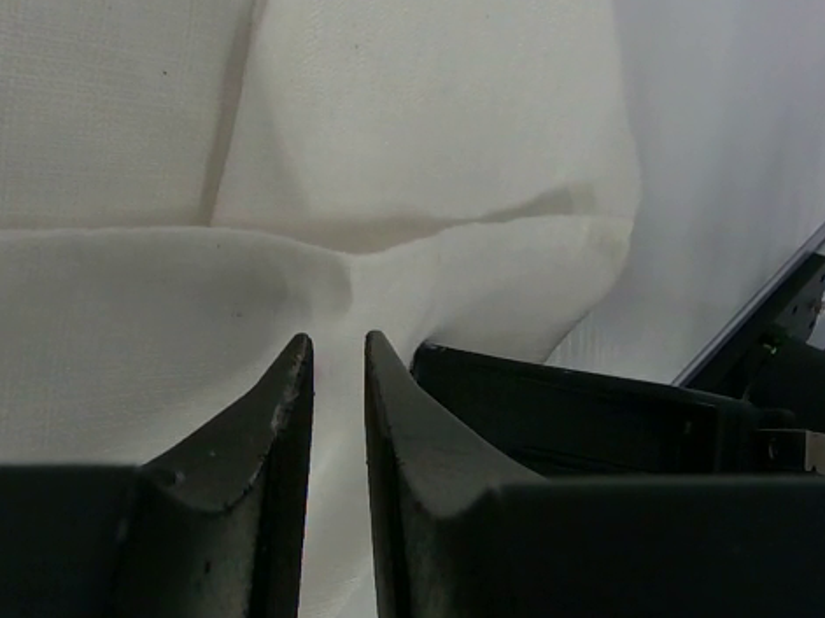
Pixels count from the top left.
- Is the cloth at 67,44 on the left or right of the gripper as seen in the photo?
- From what I can see, left.
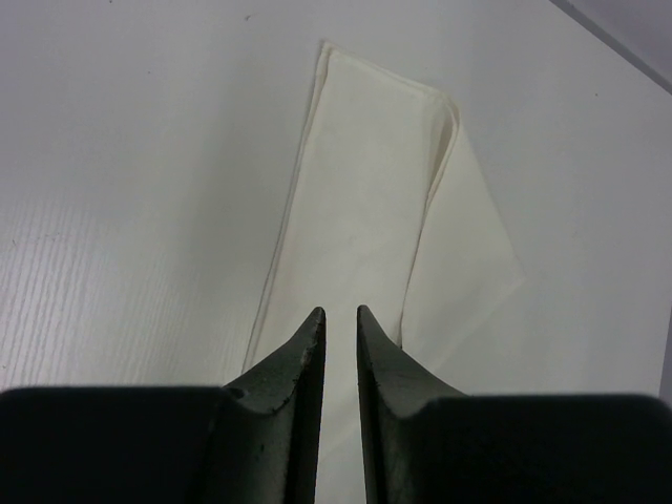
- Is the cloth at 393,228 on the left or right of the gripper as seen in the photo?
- From what I can see, right.
